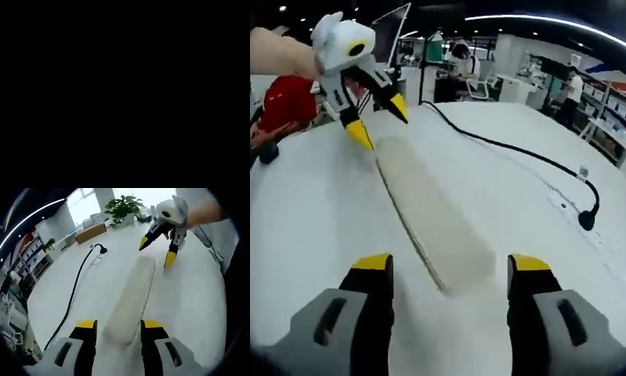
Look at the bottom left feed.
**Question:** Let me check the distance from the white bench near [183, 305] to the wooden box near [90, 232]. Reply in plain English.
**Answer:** Going straight from the white bench near [183, 305] to the wooden box near [90, 232] covers 80.3 cm.

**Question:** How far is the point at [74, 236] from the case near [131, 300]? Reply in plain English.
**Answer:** A straight line from the point at [74, 236] to the case near [131, 300] would be 321.6 cm long.

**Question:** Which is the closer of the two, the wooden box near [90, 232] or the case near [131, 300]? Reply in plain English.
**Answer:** Checking the wooden box near [90, 232] against the case near [131, 300], the one with less depth is the case.

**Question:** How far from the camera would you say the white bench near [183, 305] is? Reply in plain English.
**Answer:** The white bench near [183, 305] sits 14.8 cm from the camera.

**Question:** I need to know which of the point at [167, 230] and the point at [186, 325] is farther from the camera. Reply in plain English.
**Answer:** Of the point at [167, 230] and the point at [186, 325], the one sitting further away is the point at [167, 230].

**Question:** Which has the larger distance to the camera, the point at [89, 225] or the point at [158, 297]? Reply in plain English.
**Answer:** As for the point at [89, 225] and the point at [158, 297], the farther away is the point at [89, 225].

